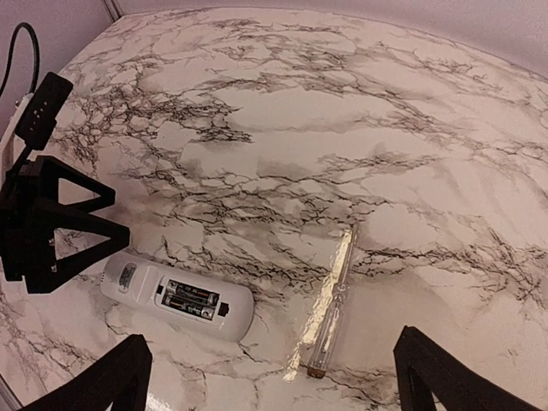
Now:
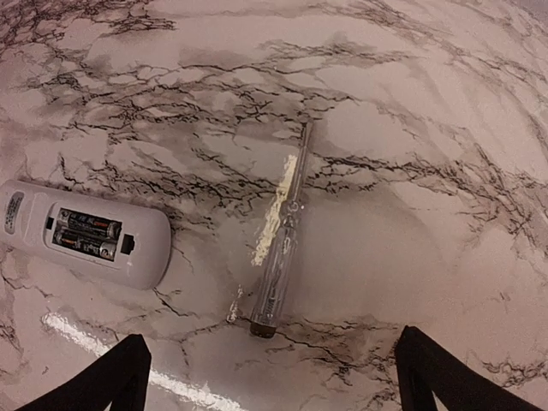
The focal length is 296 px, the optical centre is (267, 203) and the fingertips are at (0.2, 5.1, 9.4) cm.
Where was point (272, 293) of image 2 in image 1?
[324, 347]
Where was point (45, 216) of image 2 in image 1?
[157, 284]
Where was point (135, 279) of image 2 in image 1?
[226, 334]
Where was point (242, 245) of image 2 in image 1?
[304, 313]
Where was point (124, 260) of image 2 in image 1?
[220, 320]
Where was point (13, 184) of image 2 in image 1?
[124, 256]
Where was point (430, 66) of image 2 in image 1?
[452, 164]
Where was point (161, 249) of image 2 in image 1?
[247, 314]
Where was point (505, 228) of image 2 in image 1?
[514, 295]
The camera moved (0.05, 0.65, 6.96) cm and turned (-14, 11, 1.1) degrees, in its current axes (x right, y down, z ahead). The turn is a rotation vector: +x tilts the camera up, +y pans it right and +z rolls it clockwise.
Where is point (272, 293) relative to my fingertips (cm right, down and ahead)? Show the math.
Same point in image 1: (324, 347)
Lens distortion: too large to triangulate
Depth by eye ≈ 15.5 cm
Right of the camera ≈ 0.3 cm
Down from the camera ≈ 4.9 cm
Offset = (right, down, depth) - fingertips = (0.3, 4.9, 15.5) - (0.2, 5.1, 9.4) = (0.1, -0.2, 6.1) cm
If I closed now, would that point be between the fingertips? no
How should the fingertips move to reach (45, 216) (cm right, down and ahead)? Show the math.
Same point in image 1: (157, 284)
Lens distortion: too large to triangulate
Depth by eye ≈ 14.0 cm
Right of the camera ≈ -13.1 cm
Down from the camera ≈ 0.7 cm
Offset = (right, down, depth) - fingertips = (-13.1, 0.7, 14.0) - (0.2, 5.1, 9.4) = (-13.3, -4.4, 4.6) cm
If I closed now, would that point be between the fingertips? no
